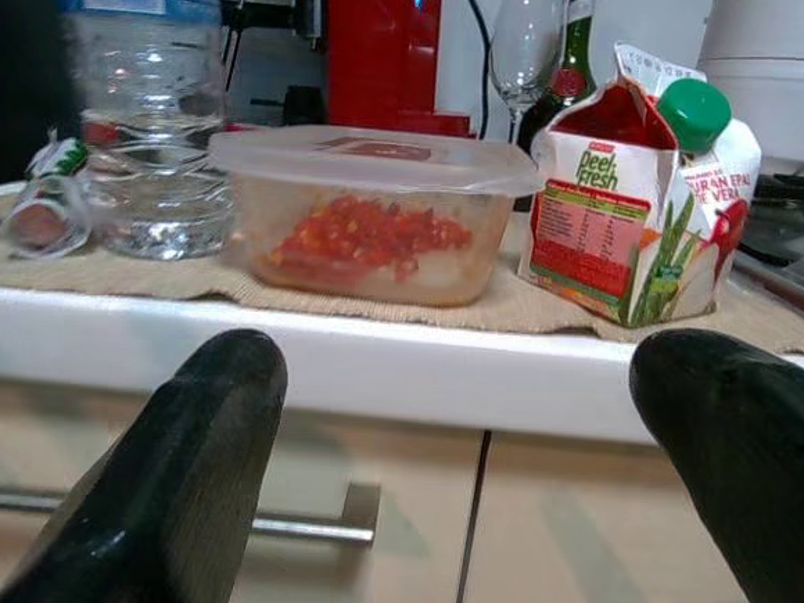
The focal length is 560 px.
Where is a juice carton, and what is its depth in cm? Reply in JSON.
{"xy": [638, 216], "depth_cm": 22.0}
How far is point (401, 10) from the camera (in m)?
0.493
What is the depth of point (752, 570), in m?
0.075
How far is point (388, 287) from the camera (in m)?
0.231
